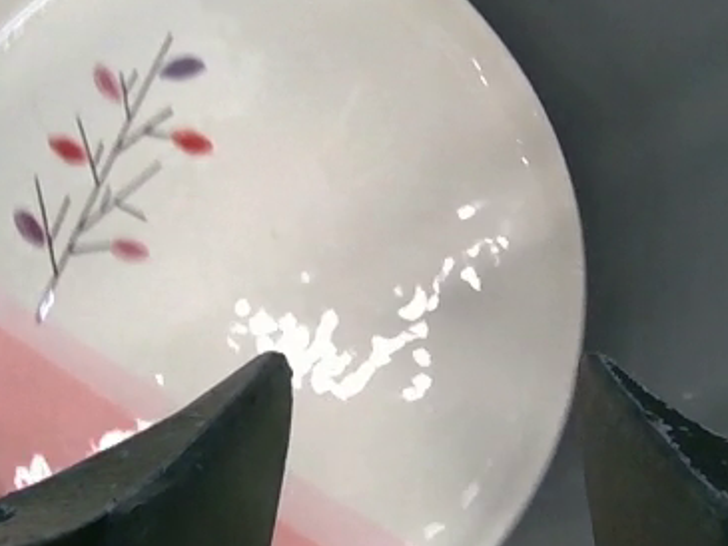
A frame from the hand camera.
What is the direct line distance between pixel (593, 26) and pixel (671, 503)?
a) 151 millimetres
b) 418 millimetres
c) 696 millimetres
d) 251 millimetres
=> a
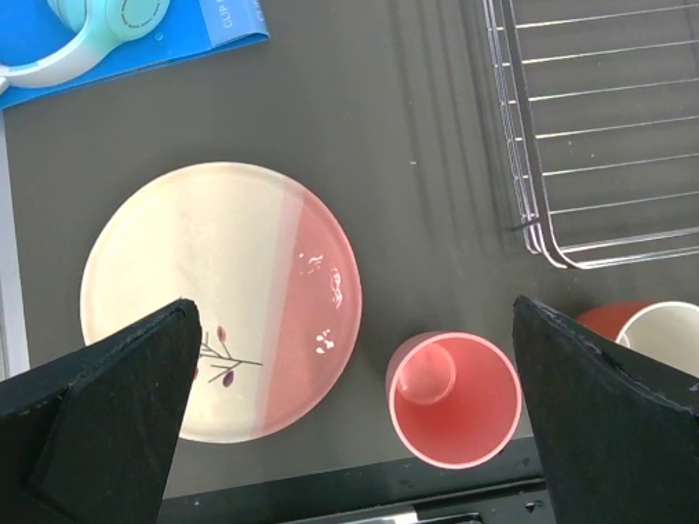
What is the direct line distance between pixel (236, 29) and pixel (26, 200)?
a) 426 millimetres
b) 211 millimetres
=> b
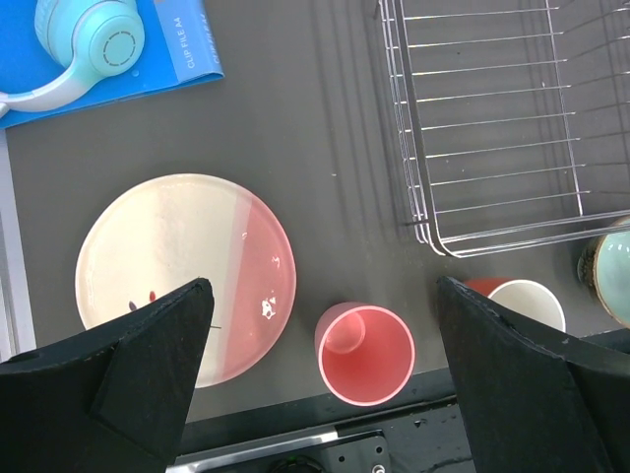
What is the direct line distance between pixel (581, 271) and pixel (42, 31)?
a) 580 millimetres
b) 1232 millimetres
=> a
